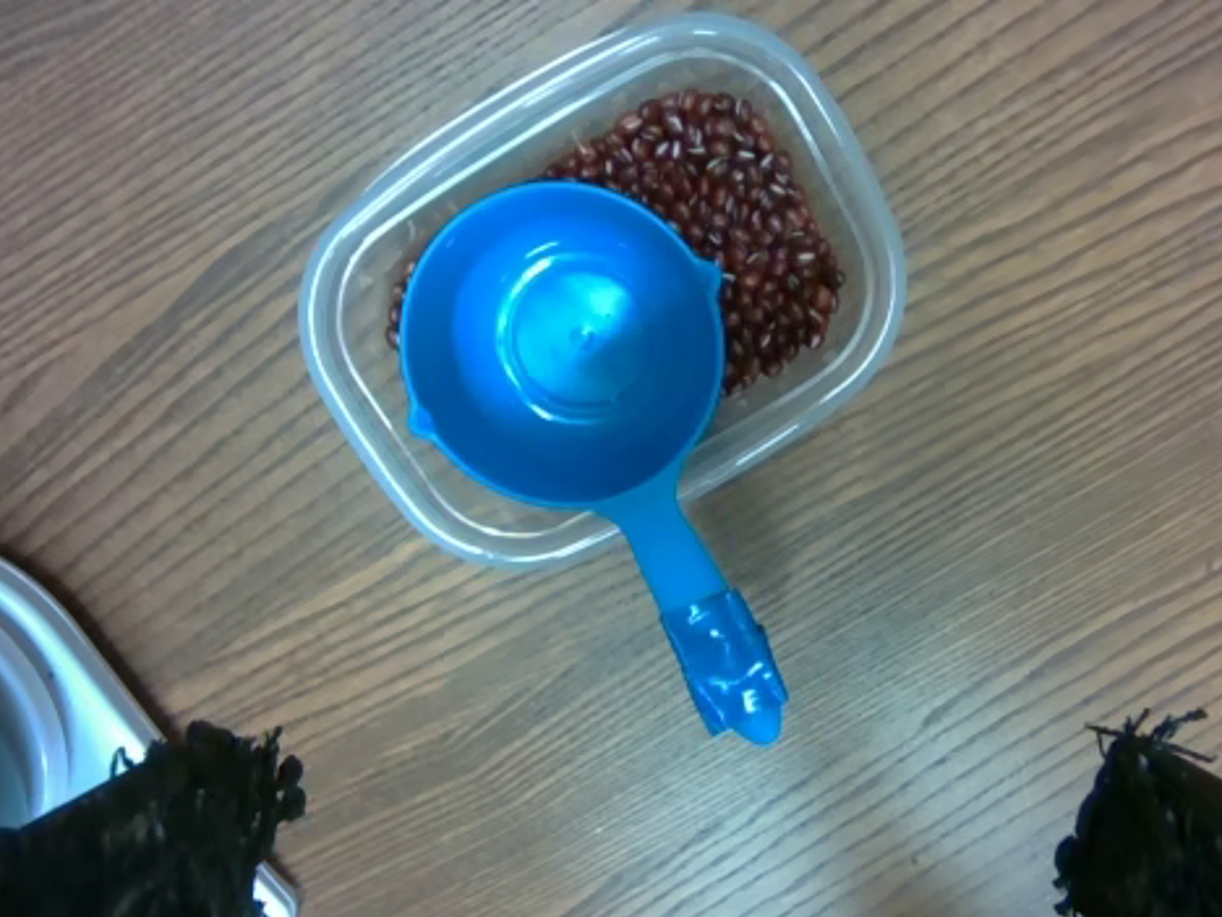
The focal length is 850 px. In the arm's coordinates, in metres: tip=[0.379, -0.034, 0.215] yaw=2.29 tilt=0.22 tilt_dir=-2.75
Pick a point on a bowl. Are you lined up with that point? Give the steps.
Bowl: pixel (714, 53)
Spot straight below the gripper: (652, 479)
Offset right in the picture ≈ 0.017 m
Offset up in the picture ≈ 0.112 m
Picture right, in the arm's axes = (cos(yaw), sin(yaw)) = (cos(2.29), sin(2.29)) = (-0.659, 0.752)
Picture up, in the arm's axes = (-sin(yaw), cos(yaw)) = (-0.752, -0.659)
Move = offset right × picture right + offset up × picture up = 0.017 × (-0.659, 0.752) + 0.112 × (-0.752, -0.659) = (-0.095, -0.061) m
New position = tip + move = (0.379, -0.034) + (-0.095, -0.061) = (0.284, -0.095) m
Distance to move = √((-0.095)² + (-0.061)²) = 0.113 m
Lined up (within 0.02 m)? 0.113 ≥ 0.02, so no
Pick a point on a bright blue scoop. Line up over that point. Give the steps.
Bright blue scoop: pixel (565, 322)
Spot straight below the gripper: (652, 479)
Offset right in the picture ≈ -0.026 m
Offset up in the picture ≈ 0.040 m
Picture right, in the arm's axes = (cos(yaw), sin(yaw)) = (cos(2.29), sin(2.29)) = (-0.659, 0.752)
Picture up, in the arm's axes = (-sin(yaw), cos(yaw)) = (-0.752, -0.659)
Move = offset right × picture right + offset up × picture up = -0.026 × (-0.659, 0.752) + 0.040 × (-0.752, -0.659) = (-0.013, -0.046) m
New position = tip + move = (0.379, -0.034) + (-0.013, -0.046) = (0.366, -0.080) m
Distance to move = √((-0.013)² + (-0.046)²) = 0.048 m
Lined up before moving (within 0.02 m)? 0.048 ≥ 0.02, so no
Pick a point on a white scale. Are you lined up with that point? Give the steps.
White scale: pixel (105, 722)
Spot straight below the gripper: (652, 479)
Offset right in the picture ≈ -0.197 m
Offset up in the picture ≈ -0.102 m
Picture right, in the arm's axes = (cos(yaw), sin(yaw)) = (cos(2.29), sin(2.29)) = (-0.659, 0.752)
Picture up, in the arm's axes = (-sin(yaw), cos(yaw)) = (-0.752, -0.659)
Move = offset right × picture right + offset up × picture up = -0.197 × (-0.659, 0.752) + (-0.102) × (-0.752, -0.659) = (0.207, -0.081) m
New position = tip + move = (0.379, -0.034) + (0.207, -0.081) = (0.586, -0.115) m
Distance to move = √(0.207² + (-0.081)²) = 0.222 m
Lined up (within 0.02 m)? 0.222 ≥ 0.02, so no
